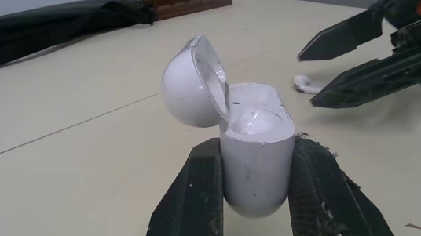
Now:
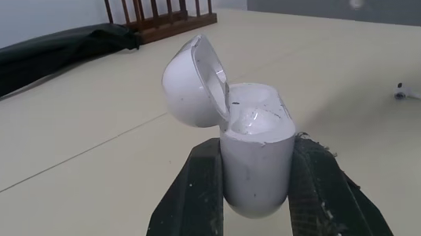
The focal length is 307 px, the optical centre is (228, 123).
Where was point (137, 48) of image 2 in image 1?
[151, 23]
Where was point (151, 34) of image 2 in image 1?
[165, 10]
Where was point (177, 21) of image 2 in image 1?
[193, 0]
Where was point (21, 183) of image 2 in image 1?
[32, 145]
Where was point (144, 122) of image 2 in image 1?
[158, 95]
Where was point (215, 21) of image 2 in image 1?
[230, 3]
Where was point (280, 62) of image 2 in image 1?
[297, 46]
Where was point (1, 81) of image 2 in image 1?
[12, 46]
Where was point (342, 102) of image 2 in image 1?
hidden
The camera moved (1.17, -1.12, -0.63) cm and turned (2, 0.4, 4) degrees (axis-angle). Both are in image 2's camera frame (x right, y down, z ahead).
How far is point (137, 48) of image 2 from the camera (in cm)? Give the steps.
Match in image 1: (151, 23)
Lens distortion: small
Corrected for the turn = (151, 23) rotated by (-2, -0.4, -4) degrees = (143, 40)
Disparity in y = 40 - 48 = -8 px, too small to triangulate
Depth ~ 55.8 cm
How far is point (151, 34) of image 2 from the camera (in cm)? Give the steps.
Match in image 1: (165, 10)
Lens distortion: small
Corrected for the turn = (165, 10) rotated by (-2, -0.4, -4) degrees = (156, 27)
Disparity in y = 27 - 34 = -7 px, too small to triangulate
Depth ~ 59.6 cm
